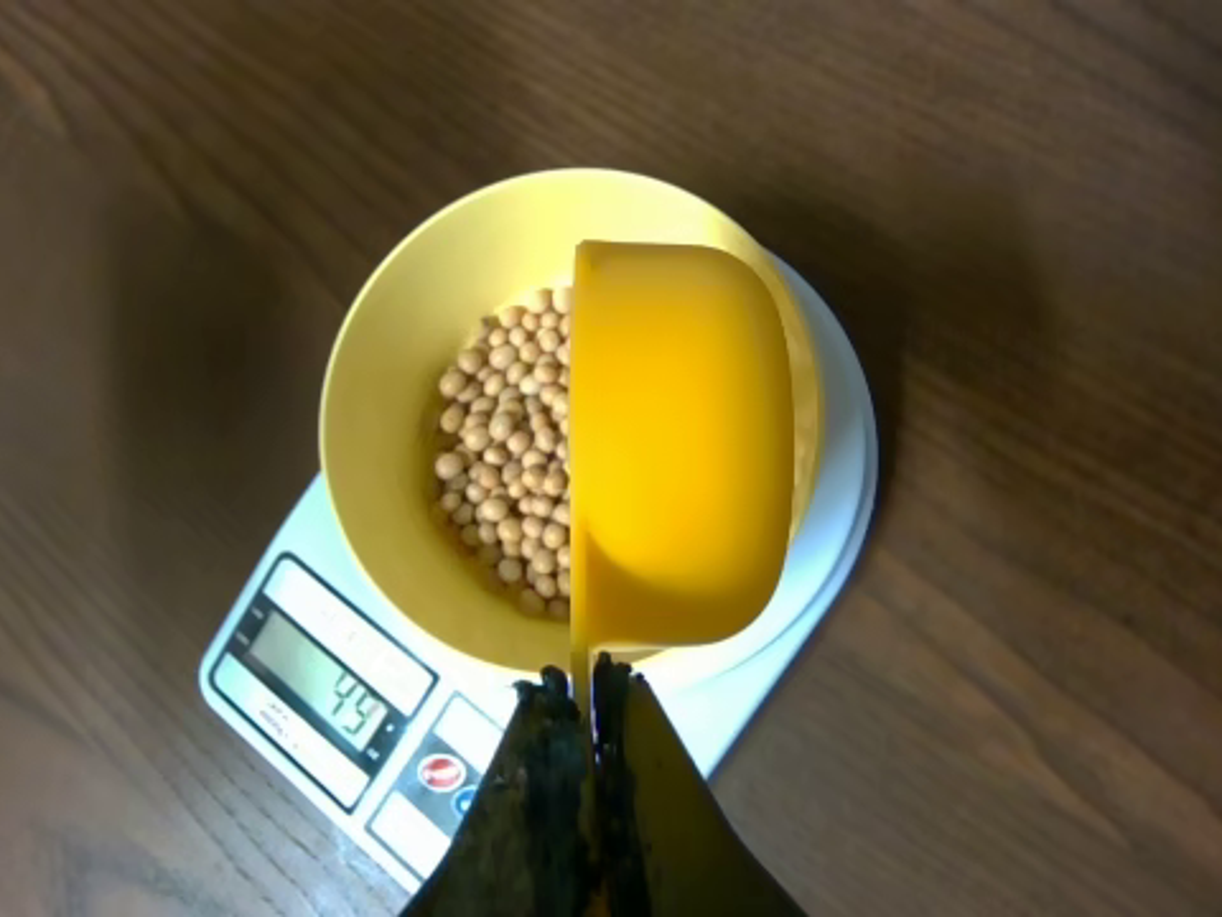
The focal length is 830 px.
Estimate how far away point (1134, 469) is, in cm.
23.8
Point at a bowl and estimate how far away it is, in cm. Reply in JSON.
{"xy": [487, 250], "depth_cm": 21.8}
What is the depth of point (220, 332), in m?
0.314
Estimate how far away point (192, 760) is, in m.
0.291
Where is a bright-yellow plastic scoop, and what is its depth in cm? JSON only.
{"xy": [681, 383], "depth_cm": 10.3}
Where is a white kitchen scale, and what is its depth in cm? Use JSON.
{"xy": [370, 711], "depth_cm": 26.0}
